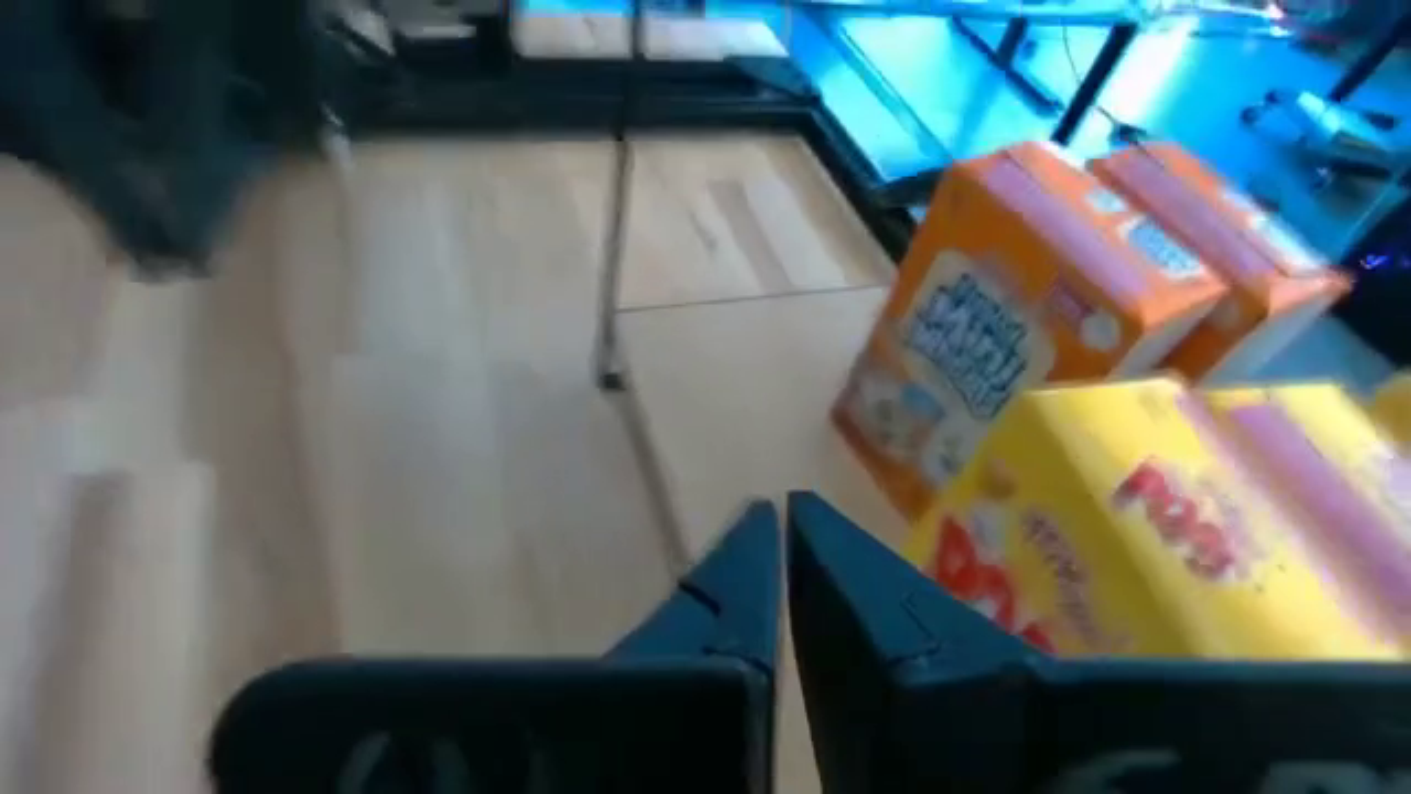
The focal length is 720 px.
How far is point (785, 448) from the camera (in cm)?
28.1
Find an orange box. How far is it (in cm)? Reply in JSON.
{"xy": [1050, 294], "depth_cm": 19.0}
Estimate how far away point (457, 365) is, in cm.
33.7
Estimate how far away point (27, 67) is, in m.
0.134
